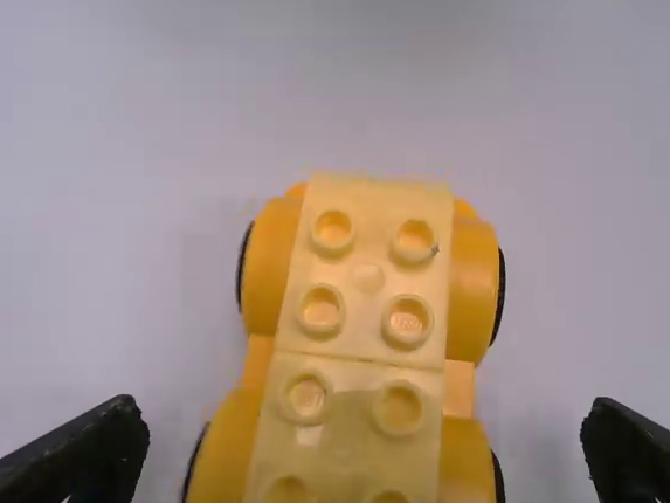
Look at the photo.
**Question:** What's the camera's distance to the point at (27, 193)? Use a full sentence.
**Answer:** The camera is separated from the point at (27, 193) by 0.148m.

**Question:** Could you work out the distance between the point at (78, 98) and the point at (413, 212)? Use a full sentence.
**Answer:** As the crow flies, the point at (78, 98) to the point at (413, 212) is 0.132m.

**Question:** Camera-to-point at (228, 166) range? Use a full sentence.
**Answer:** In camera coordinates, the point at (228, 166) has a depth of 0.149m.

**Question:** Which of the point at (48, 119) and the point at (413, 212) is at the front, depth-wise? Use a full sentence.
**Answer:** When the point at (48, 119) and the point at (413, 212) are compared by distance to the camera, the closer is the point at (413, 212).

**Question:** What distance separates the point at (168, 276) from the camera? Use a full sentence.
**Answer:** The depth of the point at (168, 276) is 0.134m.

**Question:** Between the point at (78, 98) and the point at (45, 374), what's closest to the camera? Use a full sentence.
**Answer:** Comparing the point at (78, 98) and the point at (45, 374), the smaller distance from the camera belongs to the point at (45, 374).

